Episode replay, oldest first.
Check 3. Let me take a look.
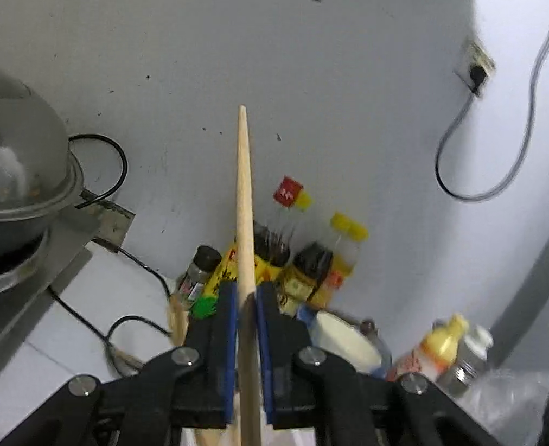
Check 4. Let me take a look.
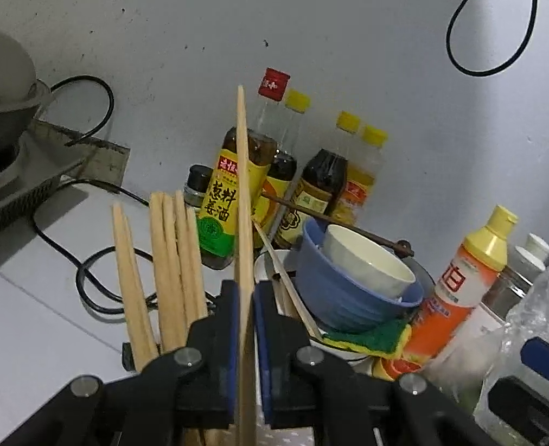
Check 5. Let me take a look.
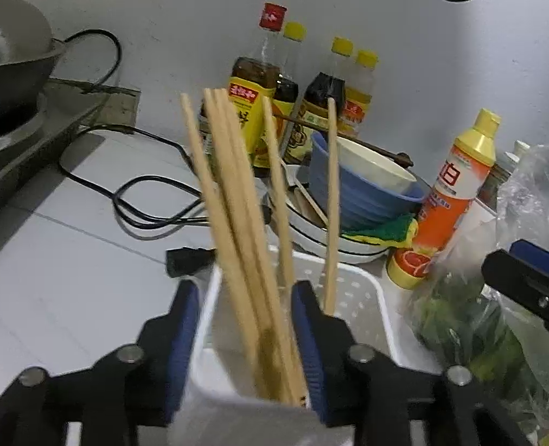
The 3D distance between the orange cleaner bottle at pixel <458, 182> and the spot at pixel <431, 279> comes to 117 mm.
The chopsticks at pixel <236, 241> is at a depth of 168 mm.
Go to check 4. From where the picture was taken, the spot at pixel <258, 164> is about 383 mm away.
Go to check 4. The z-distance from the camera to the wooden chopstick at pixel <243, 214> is 153 mm.
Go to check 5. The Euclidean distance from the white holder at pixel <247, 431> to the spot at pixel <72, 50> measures 594 mm.
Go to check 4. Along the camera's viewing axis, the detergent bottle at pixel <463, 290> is 283 mm out.
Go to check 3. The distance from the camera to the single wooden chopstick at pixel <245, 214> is 155 mm.
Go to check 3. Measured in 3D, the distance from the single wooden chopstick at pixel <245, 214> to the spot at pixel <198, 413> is 102 mm.
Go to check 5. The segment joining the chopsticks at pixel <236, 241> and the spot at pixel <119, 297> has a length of 158 mm.
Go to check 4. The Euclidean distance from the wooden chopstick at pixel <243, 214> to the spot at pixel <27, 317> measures 242 mm.
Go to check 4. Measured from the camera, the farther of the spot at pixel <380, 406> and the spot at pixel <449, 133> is the spot at pixel <449, 133>.
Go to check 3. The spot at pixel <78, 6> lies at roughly 383 mm from the camera.
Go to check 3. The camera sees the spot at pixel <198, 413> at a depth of 64 mm.
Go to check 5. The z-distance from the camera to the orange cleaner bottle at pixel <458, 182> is 326 mm.
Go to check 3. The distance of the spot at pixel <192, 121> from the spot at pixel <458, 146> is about 503 mm.
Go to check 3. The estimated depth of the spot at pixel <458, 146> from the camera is 577 mm.
